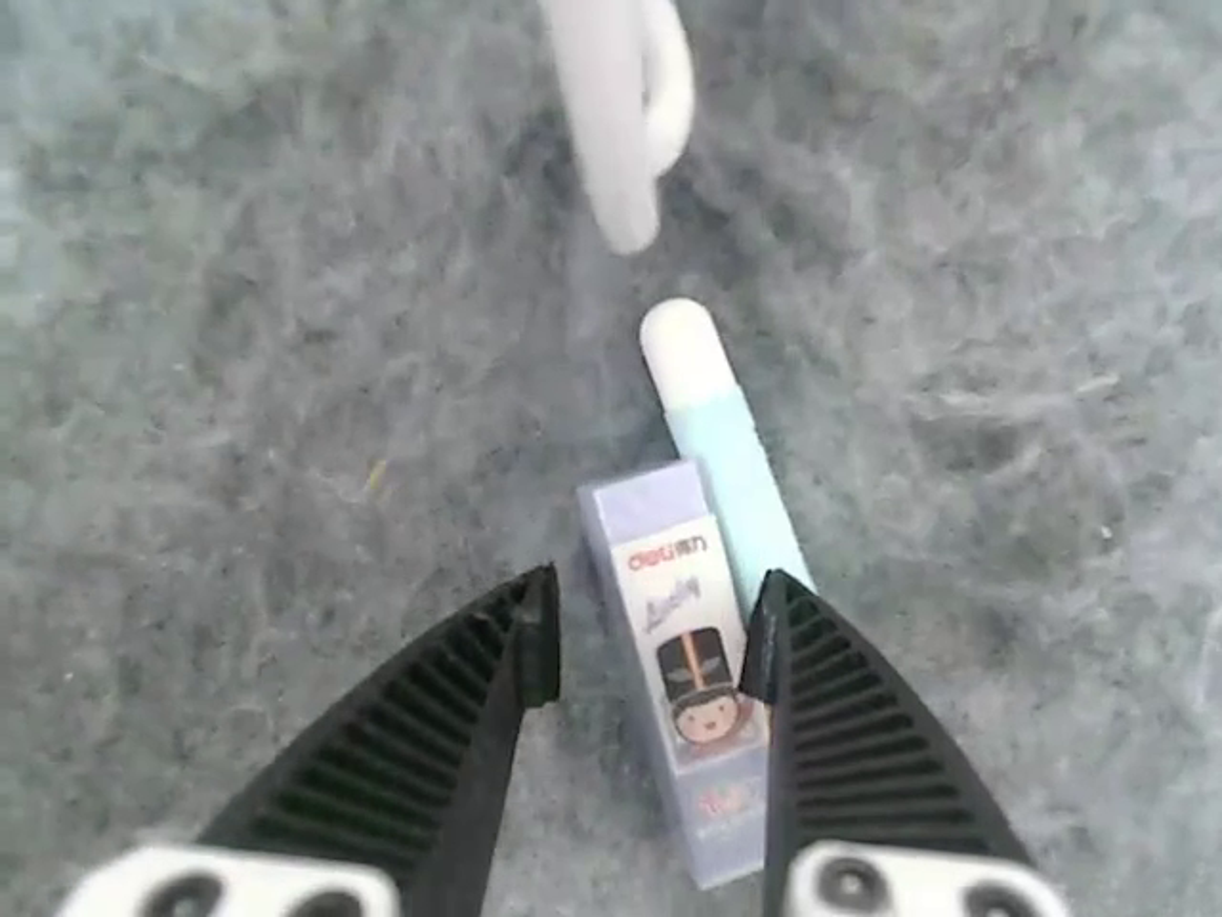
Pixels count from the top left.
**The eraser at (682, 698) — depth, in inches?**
5.0 in.

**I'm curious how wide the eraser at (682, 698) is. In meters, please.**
0.019 m.

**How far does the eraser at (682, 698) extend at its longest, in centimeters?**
6.3 cm.

